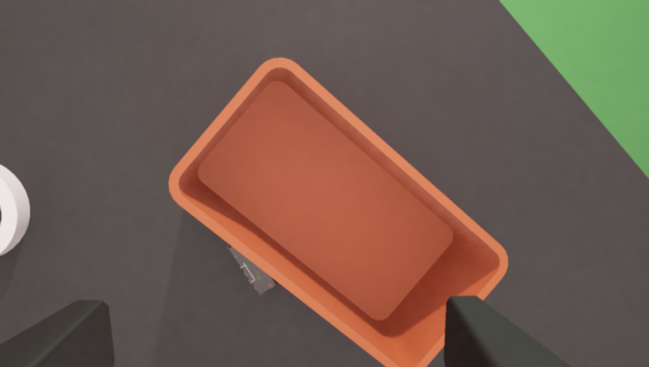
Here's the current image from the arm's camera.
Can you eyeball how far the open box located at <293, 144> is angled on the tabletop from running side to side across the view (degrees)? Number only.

41

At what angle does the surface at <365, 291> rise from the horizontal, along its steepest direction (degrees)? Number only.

0

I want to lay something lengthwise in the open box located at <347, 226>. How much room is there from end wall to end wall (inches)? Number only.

10.1

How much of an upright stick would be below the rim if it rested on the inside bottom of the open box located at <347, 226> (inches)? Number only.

4.1

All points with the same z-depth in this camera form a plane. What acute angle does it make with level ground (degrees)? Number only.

10

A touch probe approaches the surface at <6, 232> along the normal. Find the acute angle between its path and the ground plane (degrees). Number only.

90

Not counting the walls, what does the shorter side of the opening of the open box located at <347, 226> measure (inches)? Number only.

5.1

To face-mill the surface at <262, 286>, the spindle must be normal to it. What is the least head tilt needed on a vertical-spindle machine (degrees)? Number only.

0

